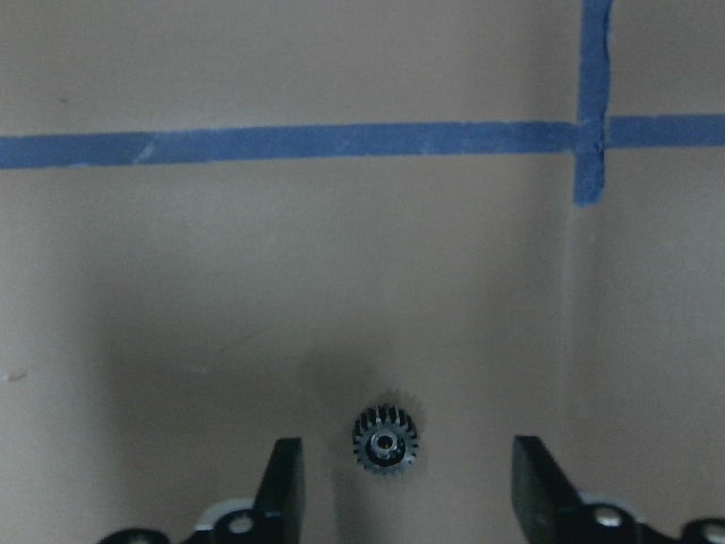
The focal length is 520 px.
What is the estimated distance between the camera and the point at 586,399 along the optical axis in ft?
0.599

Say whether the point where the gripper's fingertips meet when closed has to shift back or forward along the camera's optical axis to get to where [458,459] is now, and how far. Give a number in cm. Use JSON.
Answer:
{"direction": "forward", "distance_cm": 2.6}

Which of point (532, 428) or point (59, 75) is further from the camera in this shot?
point (532, 428)

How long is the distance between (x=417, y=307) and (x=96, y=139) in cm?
11.5

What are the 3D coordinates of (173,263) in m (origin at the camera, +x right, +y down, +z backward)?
(-0.063, -0.003, -0.171)

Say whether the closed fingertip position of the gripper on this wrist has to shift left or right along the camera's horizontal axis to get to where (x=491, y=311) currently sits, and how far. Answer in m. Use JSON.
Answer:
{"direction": "right", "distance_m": 0.030}

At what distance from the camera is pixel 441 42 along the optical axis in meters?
0.160

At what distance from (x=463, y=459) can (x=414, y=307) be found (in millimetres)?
59

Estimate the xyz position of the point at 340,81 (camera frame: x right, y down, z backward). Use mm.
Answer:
(-8, -59, -161)

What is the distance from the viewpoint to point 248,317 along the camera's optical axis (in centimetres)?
17.5

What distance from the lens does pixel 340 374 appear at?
7.06 inches

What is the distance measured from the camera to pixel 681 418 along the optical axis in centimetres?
18.5

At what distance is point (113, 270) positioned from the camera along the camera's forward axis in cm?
17.1

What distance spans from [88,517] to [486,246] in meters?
0.171

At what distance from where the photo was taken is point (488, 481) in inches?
7.39

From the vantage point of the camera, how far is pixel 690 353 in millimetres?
180

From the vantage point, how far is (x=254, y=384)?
0.589 ft

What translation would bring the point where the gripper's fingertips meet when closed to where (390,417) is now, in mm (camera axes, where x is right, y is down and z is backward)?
(-4, -9, -17)

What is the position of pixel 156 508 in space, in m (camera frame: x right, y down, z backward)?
(-0.076, 0.085, -0.188)

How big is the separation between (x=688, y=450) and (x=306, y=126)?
6.88 inches

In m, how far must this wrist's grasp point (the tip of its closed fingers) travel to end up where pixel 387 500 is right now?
0.037

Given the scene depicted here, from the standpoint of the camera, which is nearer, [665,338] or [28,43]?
[28,43]

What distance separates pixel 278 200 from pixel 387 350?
0.062m

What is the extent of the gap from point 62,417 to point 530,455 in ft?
0.507
